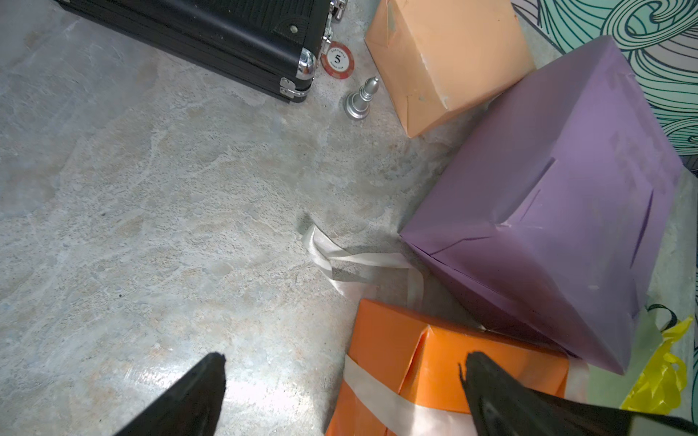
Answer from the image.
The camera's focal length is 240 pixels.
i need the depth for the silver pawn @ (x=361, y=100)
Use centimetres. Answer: 25.3 centimeters.
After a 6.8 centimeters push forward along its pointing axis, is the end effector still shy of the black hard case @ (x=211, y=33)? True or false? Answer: True.
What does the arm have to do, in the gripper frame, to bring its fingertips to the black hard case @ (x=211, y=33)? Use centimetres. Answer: Left 10.0 centimeters, up 12.4 centimeters, forward 16.2 centimeters.
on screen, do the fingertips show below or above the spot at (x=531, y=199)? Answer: Below.
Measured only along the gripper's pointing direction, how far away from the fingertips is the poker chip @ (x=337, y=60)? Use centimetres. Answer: 25.9 centimeters.
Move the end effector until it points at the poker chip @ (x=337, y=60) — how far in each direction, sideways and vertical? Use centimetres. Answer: Left 0.7 centimeters, up 11.6 centimeters.
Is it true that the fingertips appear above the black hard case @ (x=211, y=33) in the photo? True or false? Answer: False.
